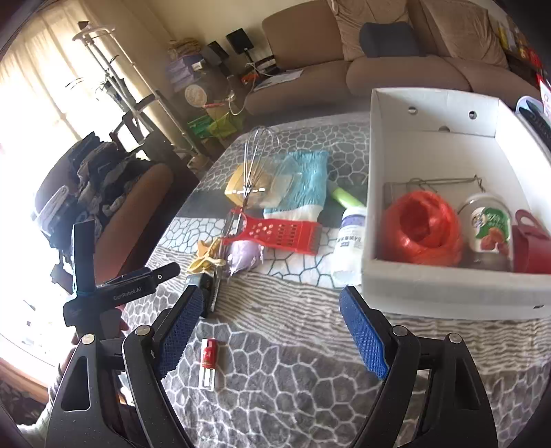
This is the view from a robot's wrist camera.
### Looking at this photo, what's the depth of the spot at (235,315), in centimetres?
29.3

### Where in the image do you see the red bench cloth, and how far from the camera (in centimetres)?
No red bench cloth in this image.

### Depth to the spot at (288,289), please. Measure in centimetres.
28.4

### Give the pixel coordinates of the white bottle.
(349,241)

